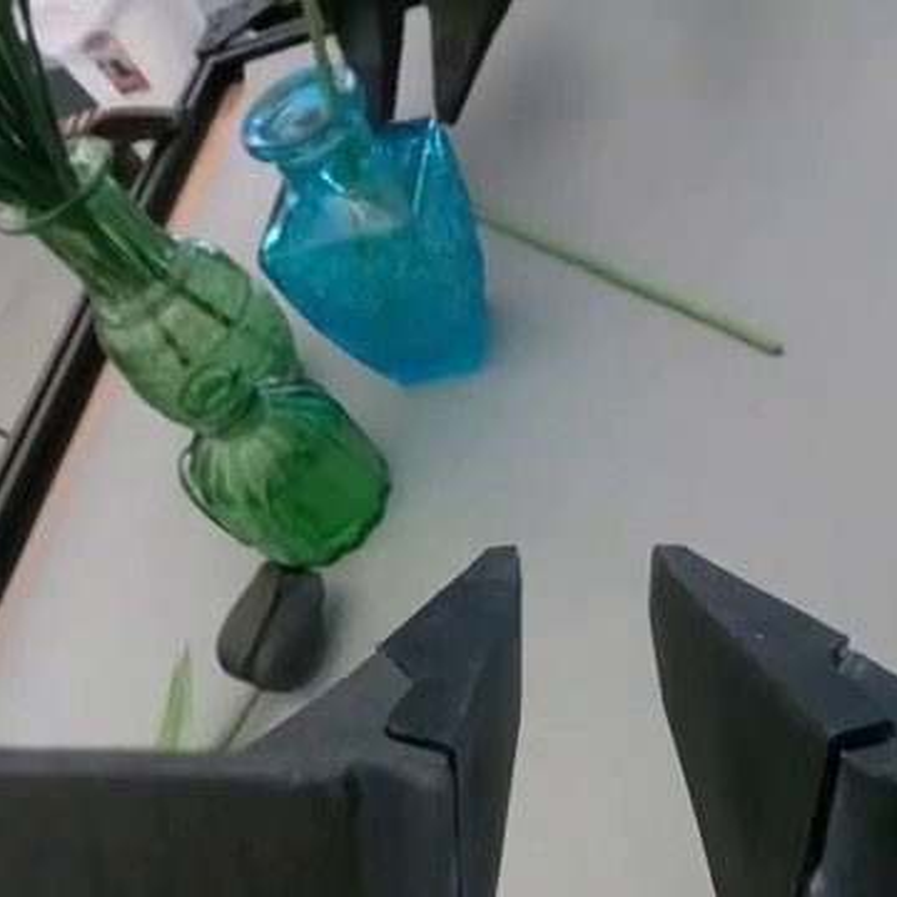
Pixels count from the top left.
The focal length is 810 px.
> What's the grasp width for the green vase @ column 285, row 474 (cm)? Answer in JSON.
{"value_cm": 7.1}
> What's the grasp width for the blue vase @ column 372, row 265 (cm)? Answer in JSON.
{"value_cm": 8.0}
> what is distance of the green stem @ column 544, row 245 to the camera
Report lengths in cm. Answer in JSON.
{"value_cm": 38.9}
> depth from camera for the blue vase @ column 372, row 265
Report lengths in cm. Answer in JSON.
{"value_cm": 30.0}
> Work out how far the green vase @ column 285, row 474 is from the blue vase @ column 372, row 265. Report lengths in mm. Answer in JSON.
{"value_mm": 84}
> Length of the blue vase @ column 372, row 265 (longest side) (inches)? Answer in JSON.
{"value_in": 4.8}
